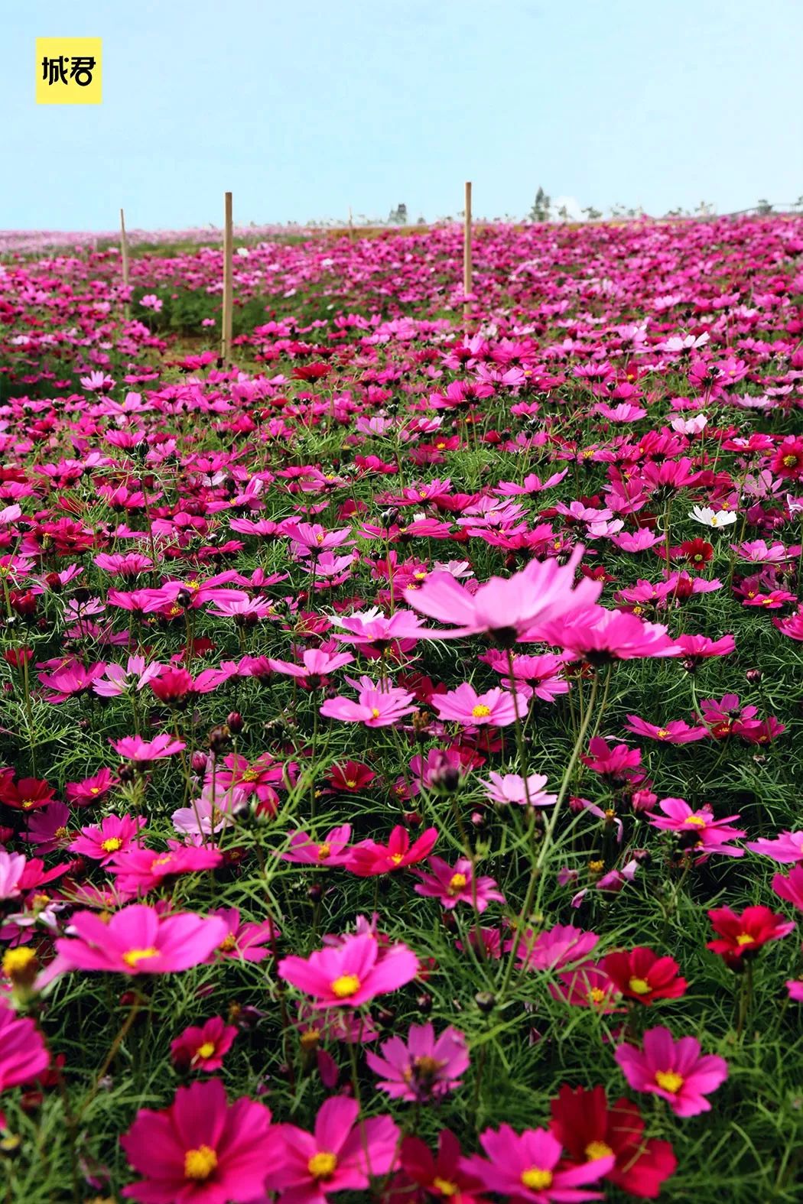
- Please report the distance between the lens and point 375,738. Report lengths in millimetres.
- About 964 millimeters.
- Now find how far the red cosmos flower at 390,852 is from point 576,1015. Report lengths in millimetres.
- About 155 millimeters.
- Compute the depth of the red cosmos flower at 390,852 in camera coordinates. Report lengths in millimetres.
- About 725 millimeters.
